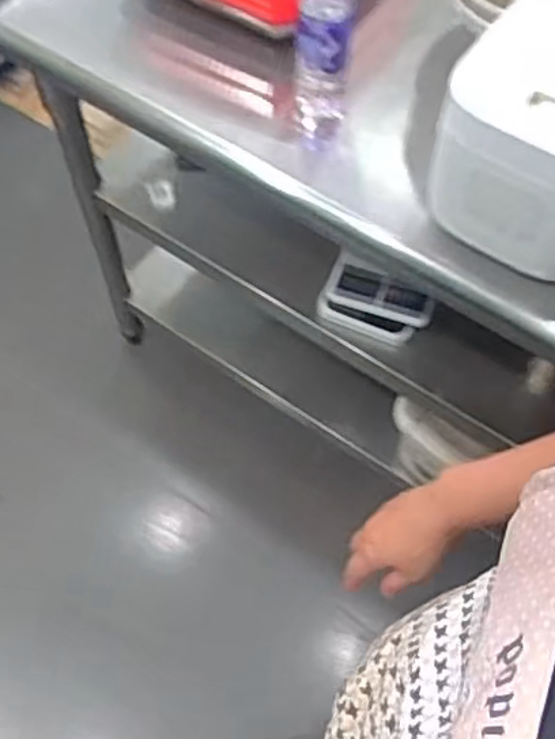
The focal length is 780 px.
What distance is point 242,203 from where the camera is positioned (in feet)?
4.31

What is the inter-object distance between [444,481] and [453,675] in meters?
0.25

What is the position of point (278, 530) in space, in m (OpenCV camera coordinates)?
(0.002, 0.356, 1.695)

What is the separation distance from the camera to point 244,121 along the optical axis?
984 mm

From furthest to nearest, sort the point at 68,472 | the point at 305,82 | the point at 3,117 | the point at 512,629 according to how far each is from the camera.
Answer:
the point at 3,117 > the point at 68,472 > the point at 305,82 > the point at 512,629

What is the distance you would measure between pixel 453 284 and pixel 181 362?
0.96 metres

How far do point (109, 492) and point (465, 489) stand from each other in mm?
1182

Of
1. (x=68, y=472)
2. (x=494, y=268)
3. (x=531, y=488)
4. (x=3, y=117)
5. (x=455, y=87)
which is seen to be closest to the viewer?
(x=531, y=488)

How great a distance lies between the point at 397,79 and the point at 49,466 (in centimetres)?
105.3

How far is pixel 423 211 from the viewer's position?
0.92m

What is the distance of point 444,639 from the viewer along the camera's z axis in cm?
42.1

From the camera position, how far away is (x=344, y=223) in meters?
0.94

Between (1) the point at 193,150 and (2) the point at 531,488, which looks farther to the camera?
(1) the point at 193,150

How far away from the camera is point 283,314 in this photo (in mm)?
1266

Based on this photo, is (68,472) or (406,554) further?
(68,472)

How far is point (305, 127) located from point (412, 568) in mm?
579

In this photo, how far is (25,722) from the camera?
142.4cm

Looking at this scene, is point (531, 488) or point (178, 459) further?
point (178, 459)

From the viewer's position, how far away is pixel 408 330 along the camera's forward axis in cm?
116.4

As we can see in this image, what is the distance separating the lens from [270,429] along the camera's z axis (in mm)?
1747

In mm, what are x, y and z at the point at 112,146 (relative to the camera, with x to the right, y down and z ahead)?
(-268, -360, 1309)

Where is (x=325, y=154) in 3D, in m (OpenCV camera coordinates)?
(0.060, -0.263, 0.995)

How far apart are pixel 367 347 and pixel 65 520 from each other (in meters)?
0.81
